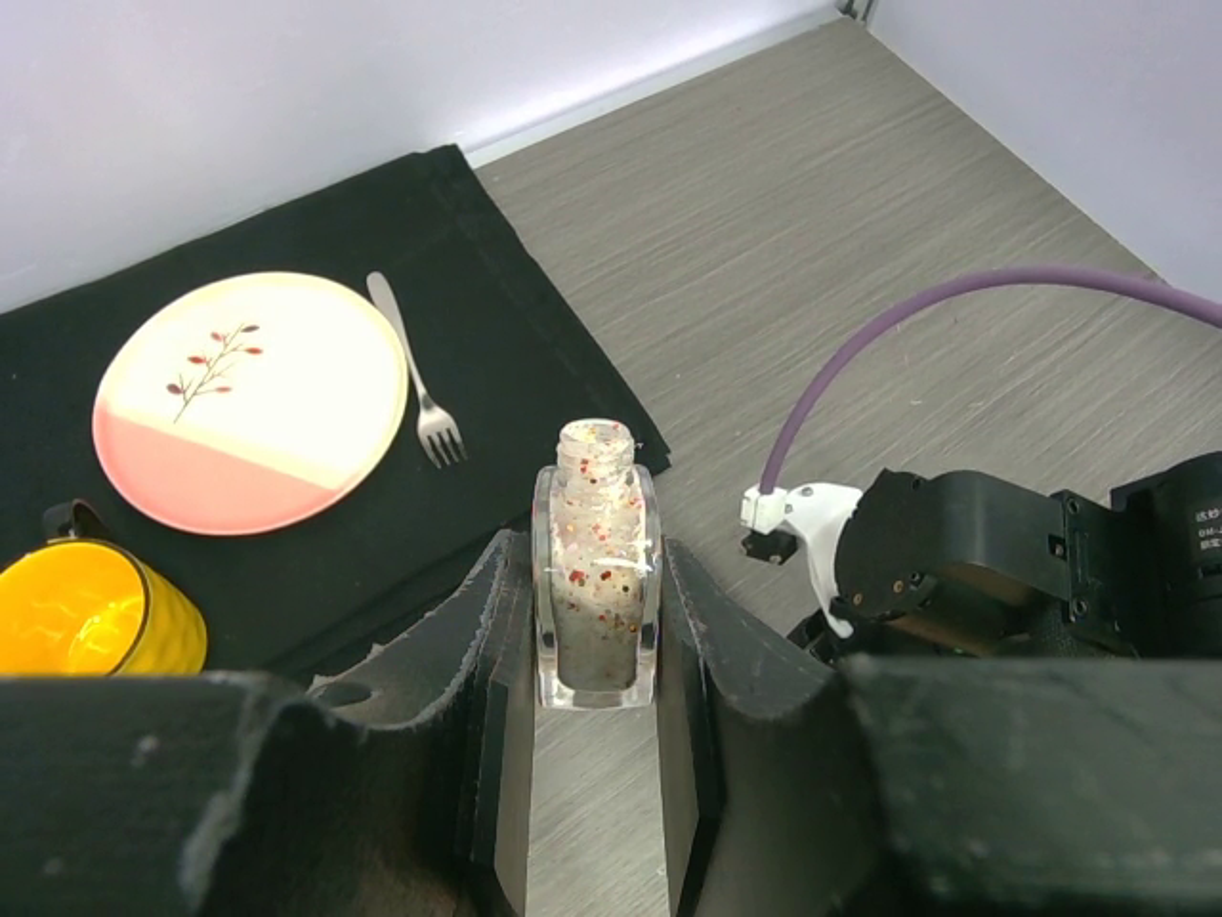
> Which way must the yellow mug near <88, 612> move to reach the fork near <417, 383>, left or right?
right
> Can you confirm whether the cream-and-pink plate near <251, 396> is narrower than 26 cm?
yes
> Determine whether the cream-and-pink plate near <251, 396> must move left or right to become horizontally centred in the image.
right
